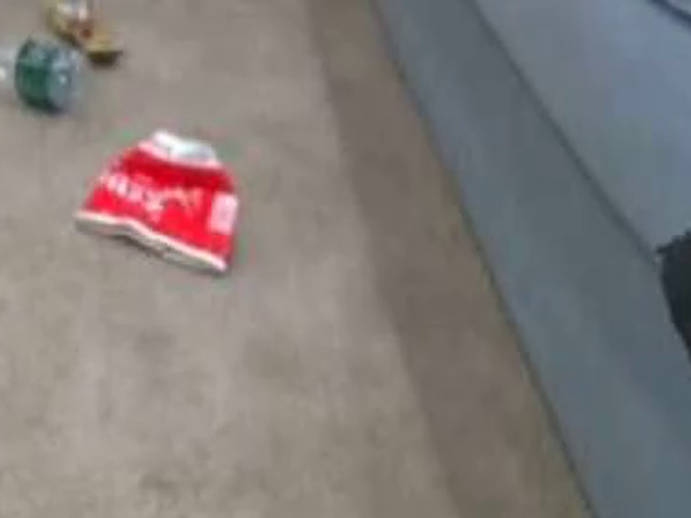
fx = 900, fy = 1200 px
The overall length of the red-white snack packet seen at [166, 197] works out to 0.152 m.
